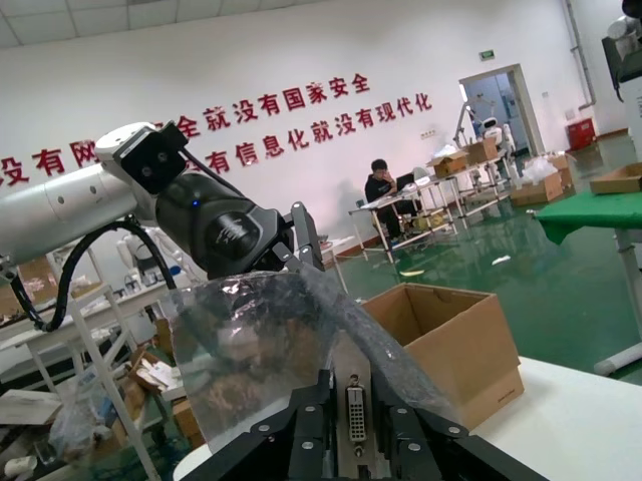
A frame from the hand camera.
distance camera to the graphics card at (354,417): 14.3 centimetres.
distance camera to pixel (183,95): 471.0 centimetres.
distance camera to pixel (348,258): 557.3 centimetres.
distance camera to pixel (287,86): 514.7 centimetres.
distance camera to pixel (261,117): 503.8 centimetres.
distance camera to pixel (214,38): 481.9 centimetres.
